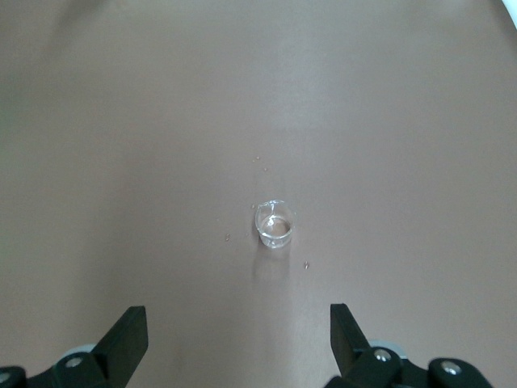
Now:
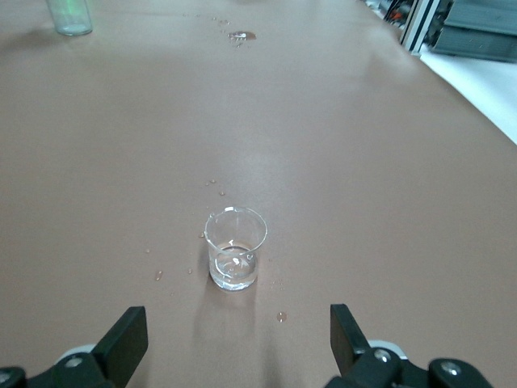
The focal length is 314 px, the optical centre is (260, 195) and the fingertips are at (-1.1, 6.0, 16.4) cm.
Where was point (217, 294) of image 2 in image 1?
[265, 250]
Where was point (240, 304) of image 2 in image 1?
[280, 257]
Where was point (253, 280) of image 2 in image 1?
[288, 240]
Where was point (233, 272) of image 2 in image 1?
[274, 237]
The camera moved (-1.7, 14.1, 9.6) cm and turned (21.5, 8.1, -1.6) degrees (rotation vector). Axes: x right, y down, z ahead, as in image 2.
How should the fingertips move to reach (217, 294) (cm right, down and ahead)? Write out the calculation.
In image 1: (265, 250)
Lens distortion: small
Without the rotation = (265, 250) rotated by (-21.5, -8.1, 1.6) degrees = (213, 388)
Parallax in y = 388 - 294 = 94 px
Pixels from centre = 388 - 195 = 193 px
Depth = (focal length × move down - pixels from centre × move ahead) / parallax = (314 × 14.1 - 193 × 9.6) / 94 = (4427.4 - 1852.8) / 94 = 2574.6 / 94 = 27.4 cm
Right of the camera = (x - centre x) × depth / focal length = (217 - 260) × 27.4 / 314 = -3.8 cm
Down from the camera = (y - centre y) × depth / focal length = (294 - 195) × 27.4 / 314 = 8.6 cm
From the fingertips = (right, down, depth) - fingertips = (-3.8, 8.6, 27.4) - (-1.1, 6.0, 16.4) = (-2.7, 2.6, 11.0) cm
Between the fingers? no
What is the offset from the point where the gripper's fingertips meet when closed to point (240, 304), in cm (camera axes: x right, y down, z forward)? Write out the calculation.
In image 1: (280, 257)
Lens distortion: small
Without the rotation = (280, 257) rotated by (-21.5, -8.1, 1.6) degrees = (231, 397)
Parallax in y = 397 - 304 = 93 px
Pixels from centre = 397 - 195 = 202 px
Depth = (focal length × move down - pixels from centre × move ahead) / parallax = (314 × 14.1 - 202 × 9.6) / 93 = (4427.4 - 1939.2) / 93 = 2488.2 / 93 = 26.8 cm
Right of the camera = (x - centre x) × depth / focal length = (240 - 260) × 26.8 / 314 = -1.7 cm
Down from the camera = (y - centre y) × depth / focal length = (304 - 195) × 26.8 / 314 = 9.3 cm
From the fingertips = (right, down, depth) - fingertips = (-1.7, 9.3, 26.8) - (-1.1, 6.0, 16.4) = (-0.6, 3.3, 10.4) cm
Between the fingers? no
